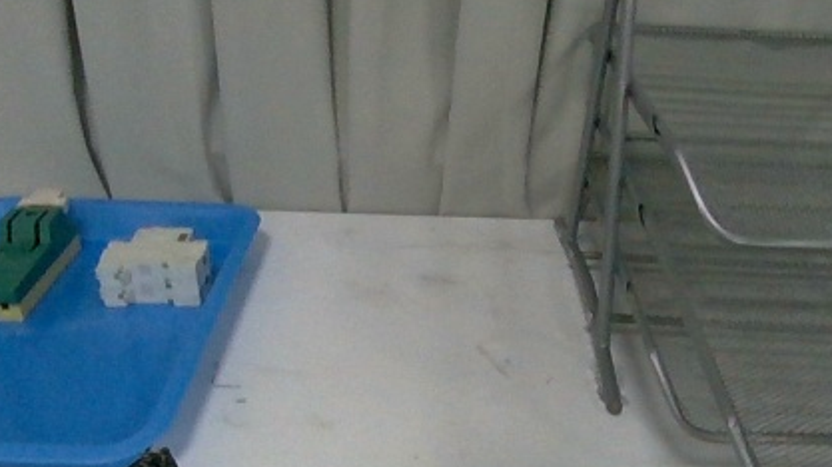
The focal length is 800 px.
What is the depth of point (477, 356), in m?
0.573
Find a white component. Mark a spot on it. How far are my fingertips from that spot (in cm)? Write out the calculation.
Where the fingertips would meet: at (488, 461), depth ≈ 10.2 cm
White component: at (160, 266), depth ≈ 61.5 cm
Ahead = object depth - fingertip depth = 61.5 - 10.2 = 51.3 cm
Right of the fingertips ≈ -20.8 cm
Down from the fingertips ≈ -4.2 cm
Distance = √(ahead² + right² + down²) = √(51.3² + (-20.8)² + (-4.2)²) = 55.5 cm
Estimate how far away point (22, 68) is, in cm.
67.9
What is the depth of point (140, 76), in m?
0.679
